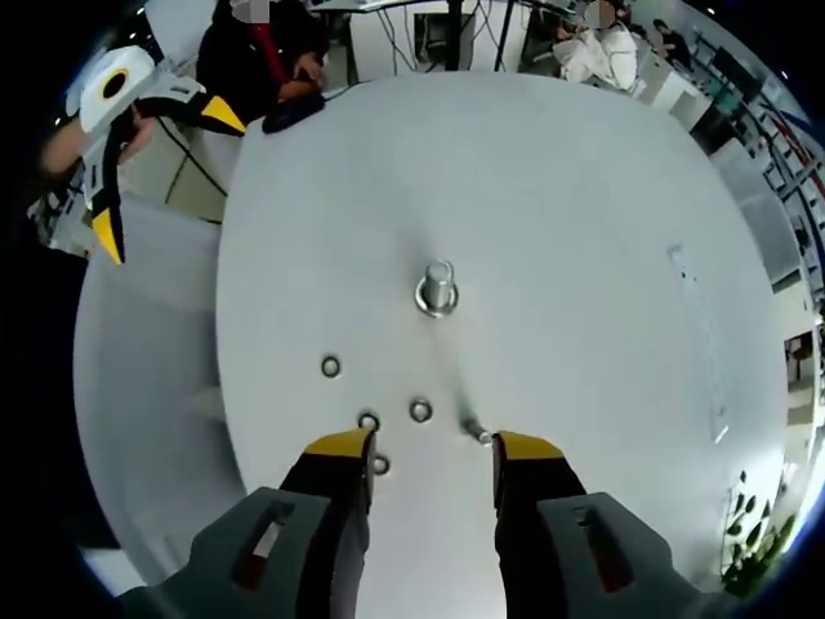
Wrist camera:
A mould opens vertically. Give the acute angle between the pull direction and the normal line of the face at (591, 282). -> 0°.
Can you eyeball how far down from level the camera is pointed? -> 73°.
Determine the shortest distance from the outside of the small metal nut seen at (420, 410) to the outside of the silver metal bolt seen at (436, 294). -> 3 in.
